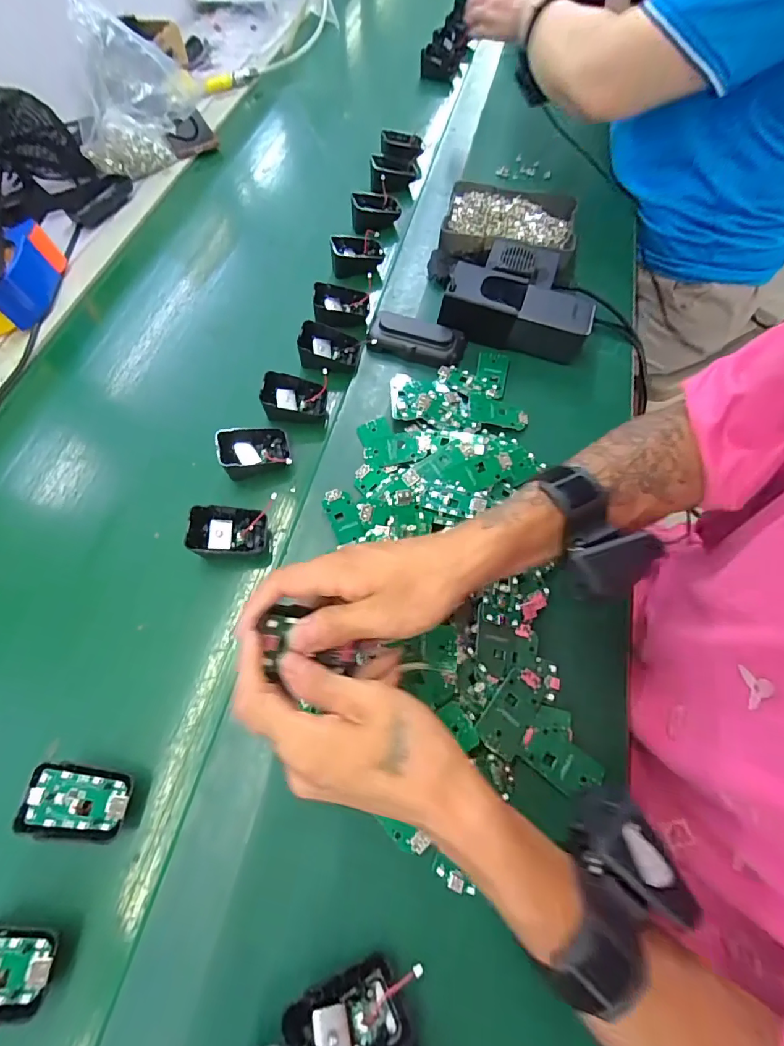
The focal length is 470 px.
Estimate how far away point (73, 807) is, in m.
0.322
